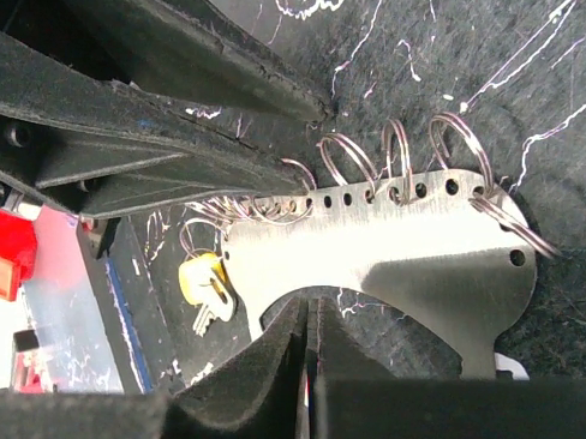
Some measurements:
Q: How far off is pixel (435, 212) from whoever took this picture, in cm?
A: Looks like 13.6 centimetres.
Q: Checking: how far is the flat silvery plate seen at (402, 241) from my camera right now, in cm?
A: About 14.8 centimetres from the camera.
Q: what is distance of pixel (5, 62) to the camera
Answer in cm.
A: About 12.3 centimetres.
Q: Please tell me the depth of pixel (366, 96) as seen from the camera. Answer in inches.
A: 6.1 inches or so.
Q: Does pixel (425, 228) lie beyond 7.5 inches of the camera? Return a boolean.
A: False
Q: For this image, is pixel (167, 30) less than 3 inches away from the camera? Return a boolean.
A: False
